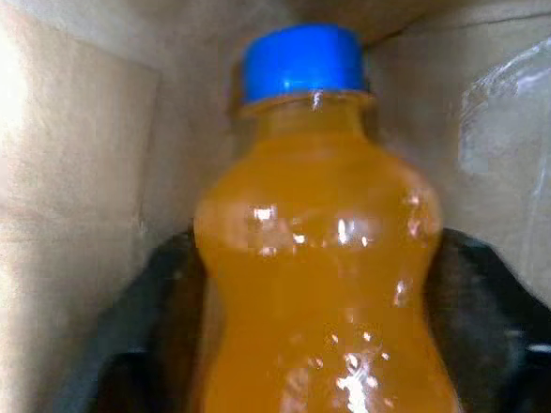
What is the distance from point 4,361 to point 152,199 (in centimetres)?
4.3

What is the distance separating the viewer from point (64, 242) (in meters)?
0.078

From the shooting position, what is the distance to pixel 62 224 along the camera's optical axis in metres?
0.077

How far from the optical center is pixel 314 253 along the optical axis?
76 millimetres

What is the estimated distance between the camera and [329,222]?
7.5 cm

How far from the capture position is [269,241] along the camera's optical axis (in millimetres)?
77

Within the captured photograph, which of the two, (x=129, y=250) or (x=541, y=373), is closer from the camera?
(x=541, y=373)

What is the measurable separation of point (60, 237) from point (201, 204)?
0.099ft

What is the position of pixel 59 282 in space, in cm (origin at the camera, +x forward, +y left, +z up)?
(7.7, 4.5, -1.6)

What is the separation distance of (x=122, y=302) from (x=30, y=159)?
3.6 centimetres

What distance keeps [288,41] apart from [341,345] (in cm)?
6.9

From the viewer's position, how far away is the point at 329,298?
0.078m

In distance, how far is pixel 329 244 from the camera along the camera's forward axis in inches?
2.97

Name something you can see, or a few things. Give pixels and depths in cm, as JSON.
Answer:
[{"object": "blue-capped orange bottle", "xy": [319, 259], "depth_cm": 7.6}, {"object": "brown paper bag", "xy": [62, 165], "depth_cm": 7.7}]

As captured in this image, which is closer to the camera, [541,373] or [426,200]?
[541,373]

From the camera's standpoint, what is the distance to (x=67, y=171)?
0.255 feet

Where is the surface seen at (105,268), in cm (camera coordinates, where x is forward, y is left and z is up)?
(8.3, 3.8, -1.4)
